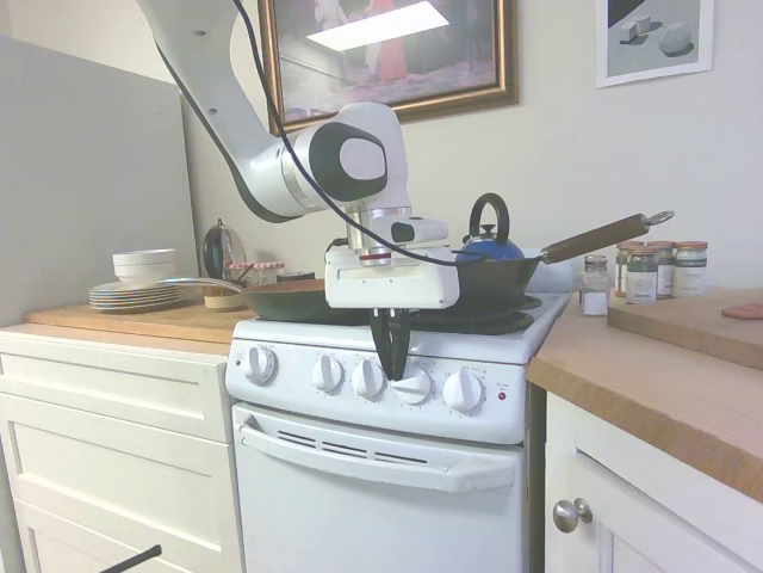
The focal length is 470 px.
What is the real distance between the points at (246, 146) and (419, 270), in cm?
25.0
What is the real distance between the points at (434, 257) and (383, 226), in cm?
7.4
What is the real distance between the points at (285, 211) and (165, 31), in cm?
21.1
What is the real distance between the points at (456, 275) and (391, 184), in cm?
13.5
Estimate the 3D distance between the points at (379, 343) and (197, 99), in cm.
35.9
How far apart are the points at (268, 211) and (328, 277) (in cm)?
13.3
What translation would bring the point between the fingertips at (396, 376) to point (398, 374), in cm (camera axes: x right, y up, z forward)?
0.3, 0.5, -1.1
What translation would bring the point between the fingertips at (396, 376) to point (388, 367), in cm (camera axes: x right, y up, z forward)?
-1.1, 1.4, -0.8
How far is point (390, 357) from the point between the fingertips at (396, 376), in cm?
3.1
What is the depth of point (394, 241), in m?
0.560
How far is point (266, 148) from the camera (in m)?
0.545
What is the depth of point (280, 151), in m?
0.520
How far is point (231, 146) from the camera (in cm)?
54.2
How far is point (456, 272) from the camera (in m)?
0.567
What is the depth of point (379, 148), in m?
0.533
